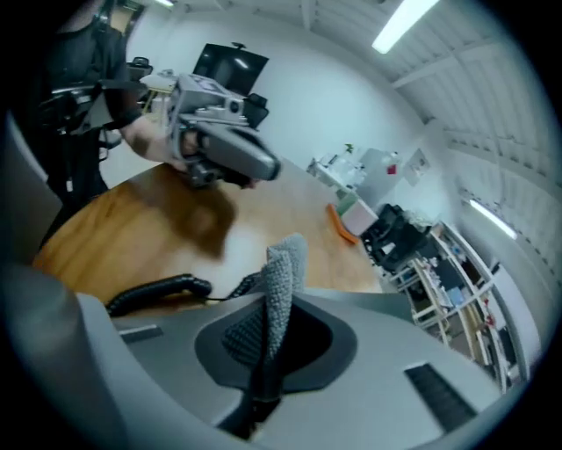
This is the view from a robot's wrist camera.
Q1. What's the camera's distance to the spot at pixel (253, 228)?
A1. ~20.3 cm.

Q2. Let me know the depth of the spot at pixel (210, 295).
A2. ~10.9 cm.

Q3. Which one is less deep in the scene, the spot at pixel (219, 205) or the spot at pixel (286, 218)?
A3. The spot at pixel (219, 205).

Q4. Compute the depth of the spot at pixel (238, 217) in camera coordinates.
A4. ~20.1 cm.

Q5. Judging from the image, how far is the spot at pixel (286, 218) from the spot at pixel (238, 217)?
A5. ~11.0 cm.

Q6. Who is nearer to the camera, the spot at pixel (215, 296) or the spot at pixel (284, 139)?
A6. The spot at pixel (215, 296).

